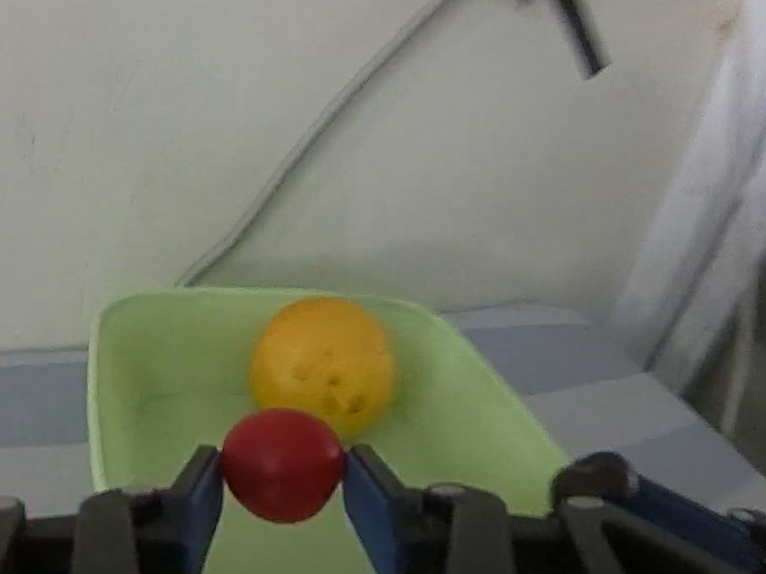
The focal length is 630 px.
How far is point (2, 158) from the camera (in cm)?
24.7
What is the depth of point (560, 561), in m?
0.086
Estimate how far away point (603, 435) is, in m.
0.333
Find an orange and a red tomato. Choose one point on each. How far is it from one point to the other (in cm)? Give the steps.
Orange: at (321, 358), depth ≈ 25.7 cm
Red tomato: at (279, 460), depth ≈ 13.6 cm
Difference in the image plane ≈ 2.0 cm
Depth difference = 25.7 − 13.6 = 12.1 cm
Total distance = √(difference in the image plane² + depth difference²) = √(2.0² + 12.1²) = 12.3 cm
